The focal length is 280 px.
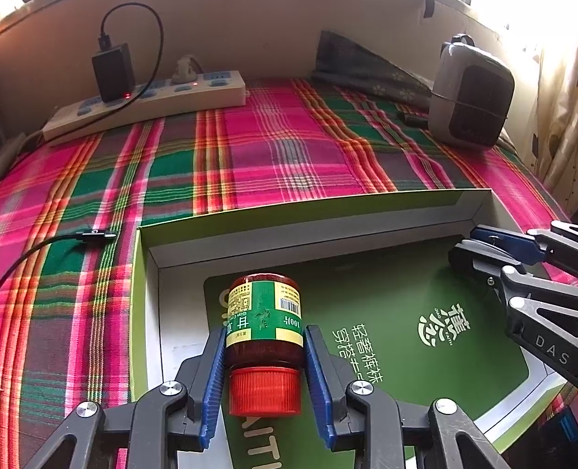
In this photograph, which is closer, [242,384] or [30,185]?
[242,384]

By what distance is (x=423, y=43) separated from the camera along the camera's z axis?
1.185ft

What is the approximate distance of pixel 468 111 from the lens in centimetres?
25.9

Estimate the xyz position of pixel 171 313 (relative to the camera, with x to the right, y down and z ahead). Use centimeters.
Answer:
(-5.9, 3.9, 13.0)

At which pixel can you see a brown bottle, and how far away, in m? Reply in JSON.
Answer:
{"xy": [266, 316], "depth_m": 0.100}

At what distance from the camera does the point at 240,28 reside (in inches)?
12.44

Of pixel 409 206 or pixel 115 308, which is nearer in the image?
pixel 115 308

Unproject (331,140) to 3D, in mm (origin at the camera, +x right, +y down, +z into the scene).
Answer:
(41, -89, 258)

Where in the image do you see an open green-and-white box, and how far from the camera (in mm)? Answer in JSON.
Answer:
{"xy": [310, 224], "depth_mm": 152}

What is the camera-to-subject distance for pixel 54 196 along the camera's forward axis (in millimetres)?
184

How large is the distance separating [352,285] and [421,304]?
0.144 ft

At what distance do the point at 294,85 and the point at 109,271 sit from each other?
1.123ft

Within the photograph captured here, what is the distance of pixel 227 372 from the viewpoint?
96mm

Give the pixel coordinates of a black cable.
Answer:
(11, 270)

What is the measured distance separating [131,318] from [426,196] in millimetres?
172

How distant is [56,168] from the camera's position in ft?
0.70

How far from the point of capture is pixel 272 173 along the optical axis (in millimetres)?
214

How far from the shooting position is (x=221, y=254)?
0.15 m

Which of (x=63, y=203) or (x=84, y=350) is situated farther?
(x=63, y=203)

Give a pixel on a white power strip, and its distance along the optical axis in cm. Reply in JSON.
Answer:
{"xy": [152, 100], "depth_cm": 26.3}
